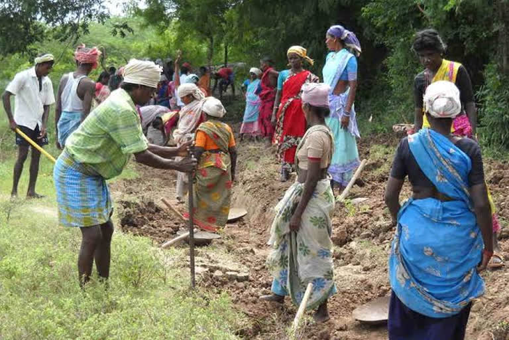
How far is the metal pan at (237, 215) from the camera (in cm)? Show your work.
Opposite edges: (228, 213), (247, 213)
Physical span ≈ 26.2 cm
Span in pixels = 247 - 228 = 19 px
Focal length ≈ 750 px
Depth = focal length · physical span / span in pixels = 750 · 26.2 / 19 = 1034.2 cm
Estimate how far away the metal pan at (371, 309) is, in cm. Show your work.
Opposite edges: (352, 311), (388, 311)
Physical span ≈ 27.1 cm
Span in pixels = 388 - 352 = 36 px
Depth = focal length · physical span / span in pixels = 750 · 27.1 / 36 = 564.6 cm
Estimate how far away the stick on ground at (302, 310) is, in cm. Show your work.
Opposite edges: (311, 282), (293, 332)
Physical span ≈ 35.7 cm
Span in pixels = √((311 - 293)² + (332 - 282)²) = 53 px
Depth = focal length · physical span / span in pixels = 750 · 35.7 / 53 = 505.2 cm
